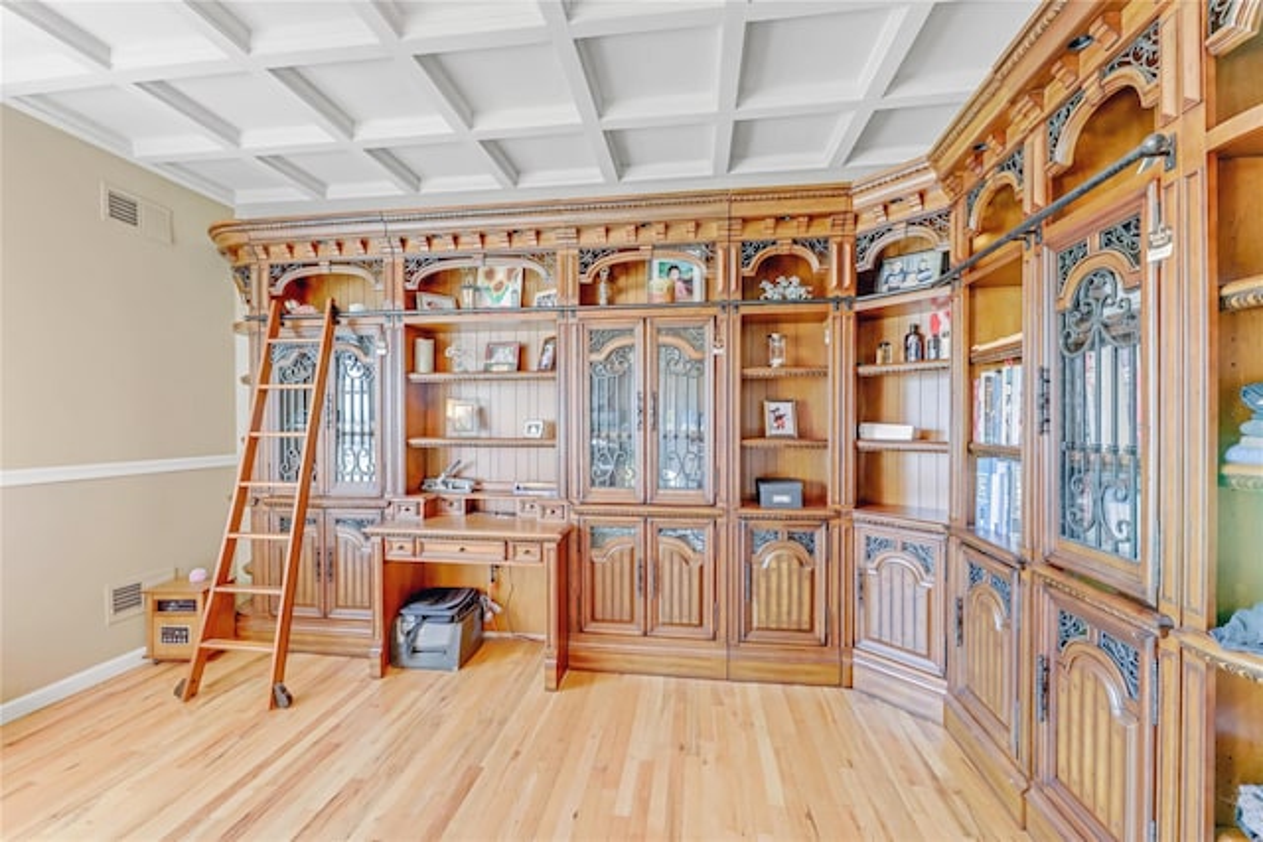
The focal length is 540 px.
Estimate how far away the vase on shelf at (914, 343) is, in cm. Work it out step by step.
Endpoints: (914, 323), (914, 362)
Physical size ≈ 20.8 cm
Size in the image = 362 - 323 = 39 px
Depth = focal length · physical size / size in the image = 540 · 20.8 / 39 = 288.0 cm
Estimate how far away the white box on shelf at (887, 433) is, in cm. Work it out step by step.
Endpoints: (858, 431), (916, 433)
Physical size ≈ 31.5 cm
Size in the image = √((916 - 858)² + (433 - 431)²) = 58 px
Depth = focal length · physical size / size in the image = 540 · 31.5 / 58 = 293.3 cm
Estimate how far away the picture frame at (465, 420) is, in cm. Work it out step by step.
Endpoints: (462, 399), (462, 437)
Physical size ≈ 25.1 cm
Size in the image = 437 - 399 = 38 px
Depth = focal length · physical size / size in the image = 540 · 25.1 / 38 = 356.7 cm
